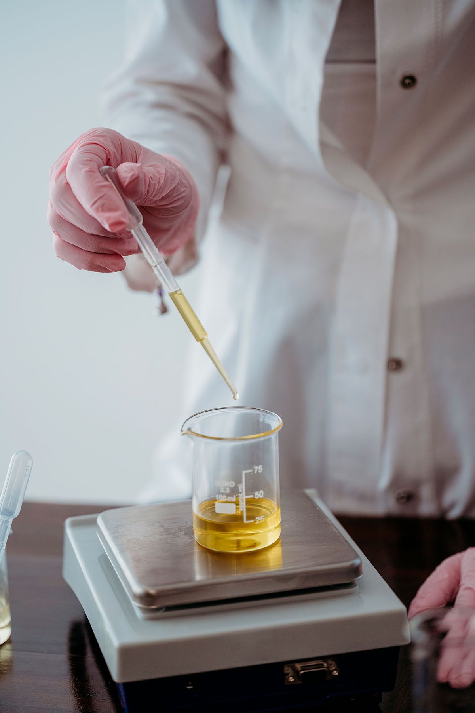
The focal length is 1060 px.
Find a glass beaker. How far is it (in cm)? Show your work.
Pixel: (234, 477)
Opposite edges: (231, 406), (238, 550)
Size in the image = sqrt((238 - 231)^2 + (550 - 406)^2) = 144 px
True size ≈ 7.7 cm
Depth = focal length * true size / size in the image = 1060 * 7.7 / 144 = 56.7 cm
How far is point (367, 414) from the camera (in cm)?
80.3
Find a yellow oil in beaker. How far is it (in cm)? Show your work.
Pixel: (238, 526)
Opposite edges: (193, 529), (280, 523)
Size in the image = sqrt((280 - 193)^2 + (529 - 523)^2) = 87 px
True size ≈ 4.7 cm
Depth = focal length * true size / size in the image = 1060 * 4.7 / 87 = 57.3 cm
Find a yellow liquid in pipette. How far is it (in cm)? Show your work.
Pixel: (199, 335)
Opposite edges: (175, 291), (238, 398)
Size in the image = sqrt((238 - 175)^2 + (398 - 291)^2) = 124 px
True size ≈ 7.2 cm
Depth = focal length * true size / size in the image = 1060 * 7.2 / 124 = 61.5 cm
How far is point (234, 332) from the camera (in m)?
0.842
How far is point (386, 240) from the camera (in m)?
0.780
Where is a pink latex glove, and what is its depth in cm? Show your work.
Pixel: (103, 208)
Opposite edges: (48, 210), (197, 192)
Size in the image = sqrt((197 - 48)^2 + (210 - 192)^2) = 150 px
True size ≈ 9.0 cm
Depth = focal length * true size / size in the image = 1060 * 9.0 / 150 = 63.6 cm
